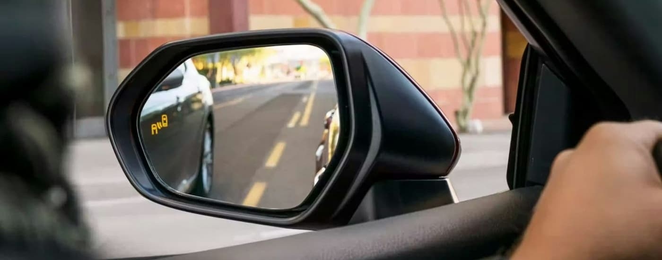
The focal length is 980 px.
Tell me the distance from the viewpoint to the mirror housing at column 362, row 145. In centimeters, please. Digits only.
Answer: 56.4
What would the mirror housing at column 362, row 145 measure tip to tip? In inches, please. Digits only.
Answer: 8.1
